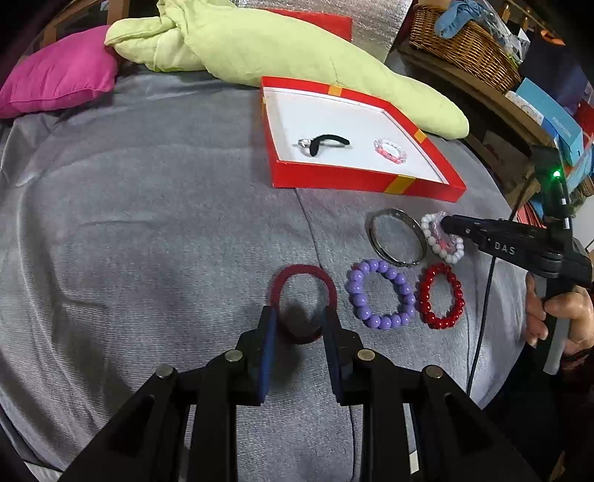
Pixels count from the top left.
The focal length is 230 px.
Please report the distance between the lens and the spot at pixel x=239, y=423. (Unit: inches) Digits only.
4.1

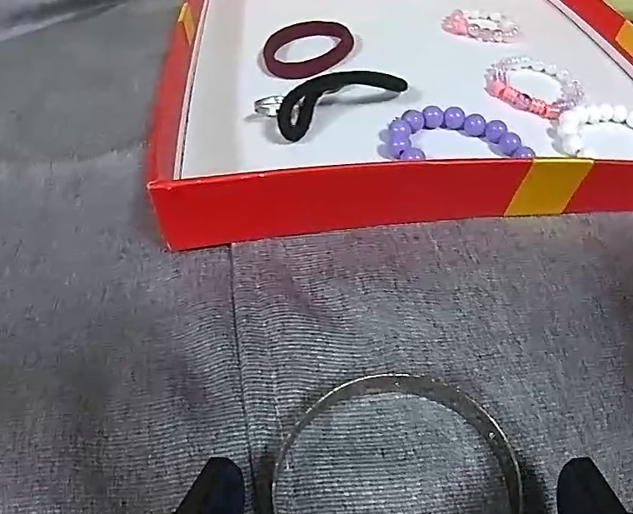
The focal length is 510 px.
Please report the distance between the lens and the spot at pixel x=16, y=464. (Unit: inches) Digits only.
4.7

